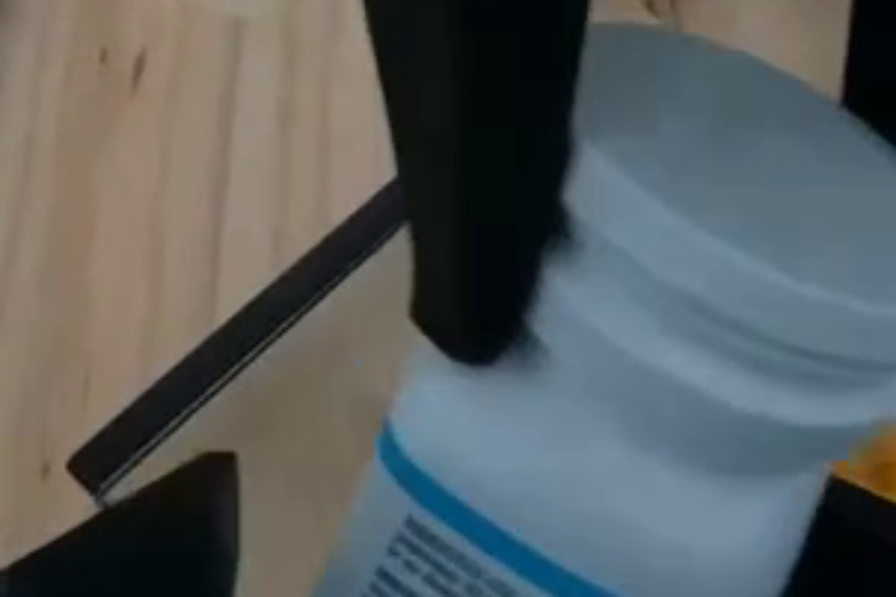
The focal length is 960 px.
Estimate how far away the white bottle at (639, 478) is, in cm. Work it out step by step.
Physical size ≈ 3.6 cm
Opposite edges: (415, 357), (791, 560)
Size in pixels = sqrt((791 - 415)^2 + (560 - 357)^2) = 427 px
Depth = focal length * physical size / size in pixels = 960 * 3.6 / 427 = 8.1 cm
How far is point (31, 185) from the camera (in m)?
0.466
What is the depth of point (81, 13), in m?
0.511
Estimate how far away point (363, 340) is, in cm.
29.6
